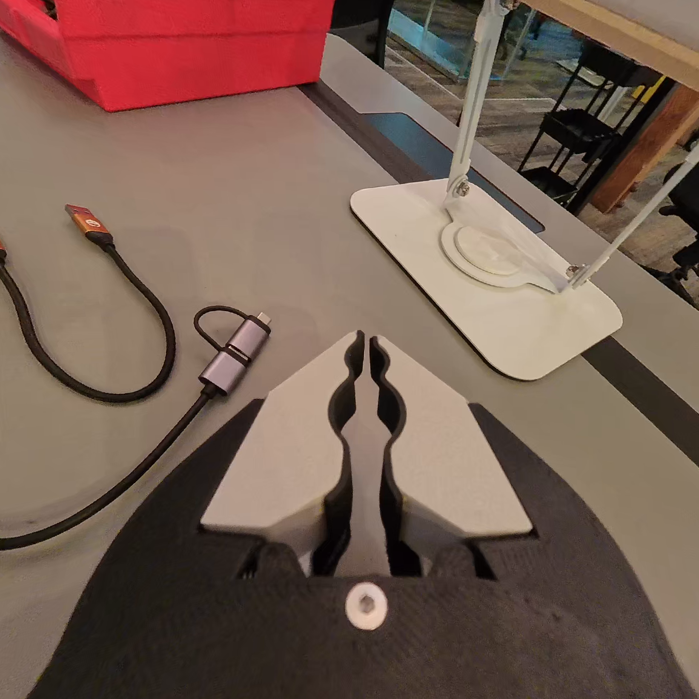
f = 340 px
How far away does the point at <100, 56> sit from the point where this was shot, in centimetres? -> The depth is 29.4 cm.
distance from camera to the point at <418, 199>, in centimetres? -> That's 33.8 cm.
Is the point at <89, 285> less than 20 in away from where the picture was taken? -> yes
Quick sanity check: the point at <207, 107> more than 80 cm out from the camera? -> no
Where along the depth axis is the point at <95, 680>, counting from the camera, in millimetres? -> Roughly 41 mm.
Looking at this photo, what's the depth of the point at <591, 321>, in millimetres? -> I'd say 275 mm.
